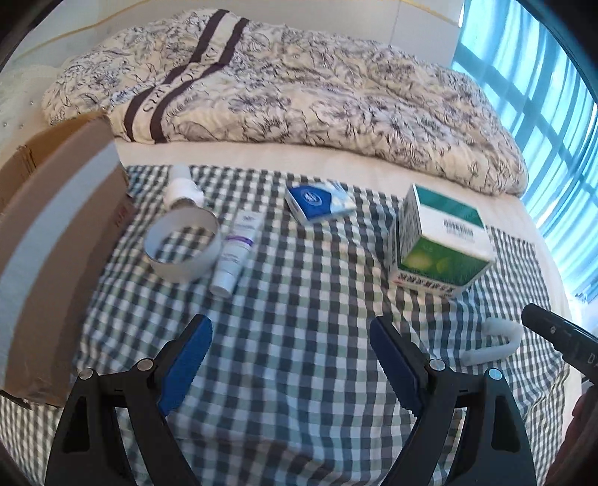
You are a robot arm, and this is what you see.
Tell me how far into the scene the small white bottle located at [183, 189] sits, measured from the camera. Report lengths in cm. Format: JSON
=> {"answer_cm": 23.2}
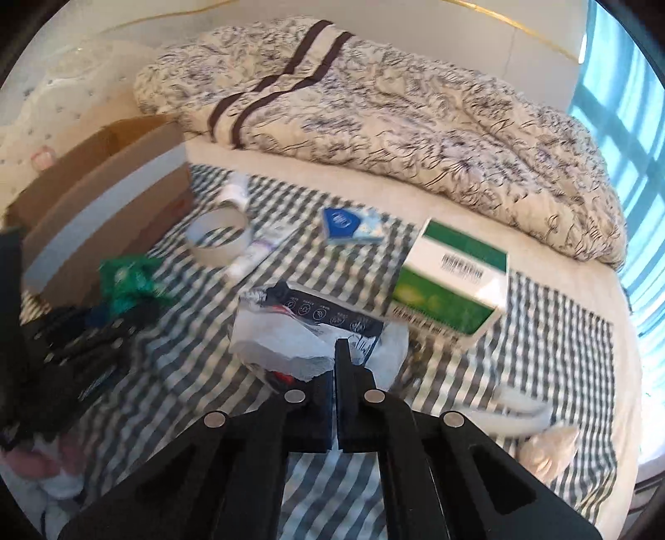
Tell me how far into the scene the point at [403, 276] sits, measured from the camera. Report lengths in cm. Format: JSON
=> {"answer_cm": 19.7}
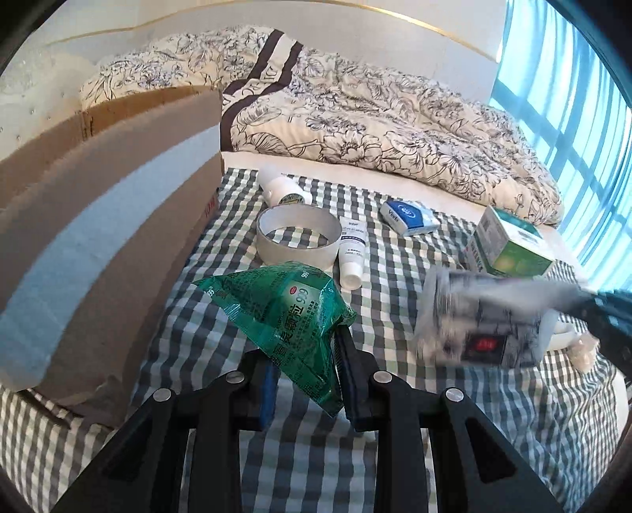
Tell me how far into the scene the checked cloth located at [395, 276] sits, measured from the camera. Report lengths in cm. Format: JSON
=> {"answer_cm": 23.3}
